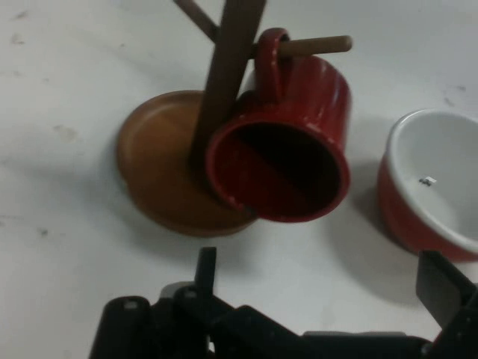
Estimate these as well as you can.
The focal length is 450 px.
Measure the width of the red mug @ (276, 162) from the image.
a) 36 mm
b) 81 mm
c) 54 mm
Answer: b
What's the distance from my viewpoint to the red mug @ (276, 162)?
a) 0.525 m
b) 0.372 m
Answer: b
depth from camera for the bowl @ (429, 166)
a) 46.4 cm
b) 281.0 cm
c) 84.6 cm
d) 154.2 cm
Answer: a
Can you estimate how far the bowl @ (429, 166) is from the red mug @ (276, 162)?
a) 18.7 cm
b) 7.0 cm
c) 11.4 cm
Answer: a
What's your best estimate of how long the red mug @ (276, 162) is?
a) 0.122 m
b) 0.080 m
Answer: a
